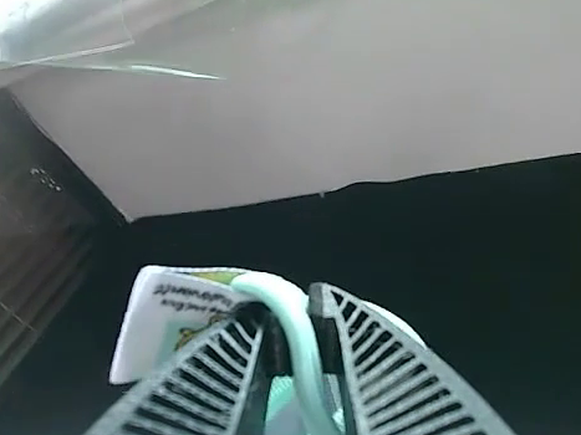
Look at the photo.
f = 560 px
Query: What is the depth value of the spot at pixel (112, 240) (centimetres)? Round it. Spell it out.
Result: Seventy-six centimetres.
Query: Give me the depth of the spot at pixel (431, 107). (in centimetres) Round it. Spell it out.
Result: Forty-six centimetres.
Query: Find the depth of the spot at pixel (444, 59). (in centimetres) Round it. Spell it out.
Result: Forty-three centimetres.
